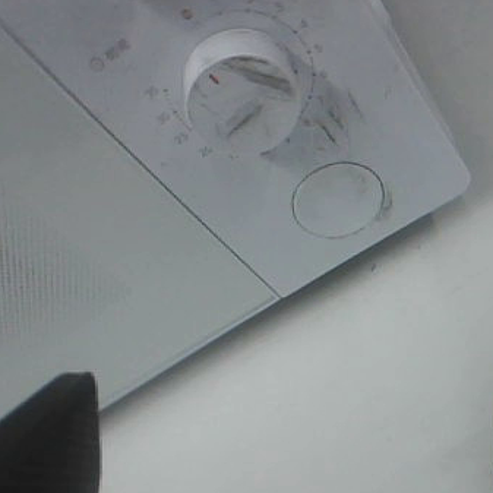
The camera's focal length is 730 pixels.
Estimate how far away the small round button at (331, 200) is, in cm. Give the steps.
Physical span ≈ 3.5 cm
Edges: (294, 200), (384, 200)
Apparent span = 384 − 294 = 90 px
Depth = focal length × physical span ÷ apparent span = 730 × 3.5 ÷ 90 = 28.4 cm
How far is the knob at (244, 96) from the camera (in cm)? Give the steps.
Physical span ≈ 3.8 cm
Edges: (244, 29), (244, 152)
Apparent span = 152 − 29 = 123 px
Depth = focal length × physical span ÷ apparent span = 730 × 3.8 ÷ 123 = 22.6 cm
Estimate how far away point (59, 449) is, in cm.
9.9
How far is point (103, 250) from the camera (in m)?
0.28
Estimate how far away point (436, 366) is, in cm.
26.4
